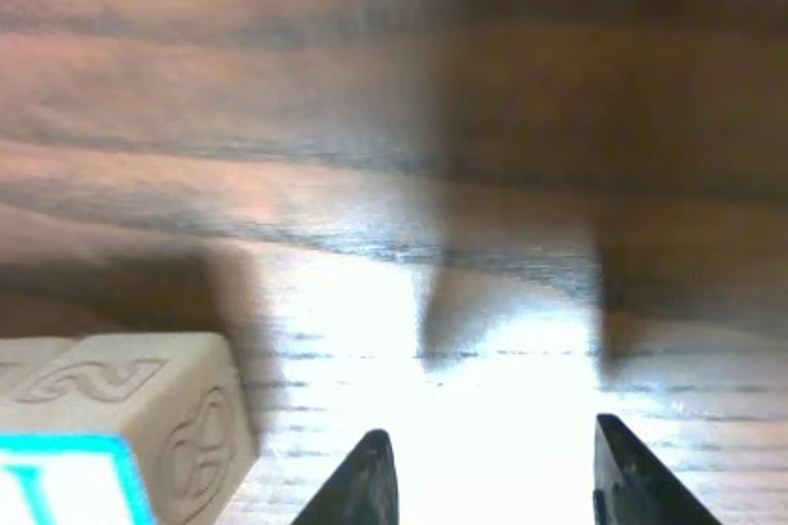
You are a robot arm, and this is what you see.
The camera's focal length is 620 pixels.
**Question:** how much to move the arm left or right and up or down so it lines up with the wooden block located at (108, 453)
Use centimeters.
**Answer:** About 5.2 cm left and 0.9 cm up.

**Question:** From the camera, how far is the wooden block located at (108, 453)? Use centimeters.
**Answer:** The depth is 8.6 cm.

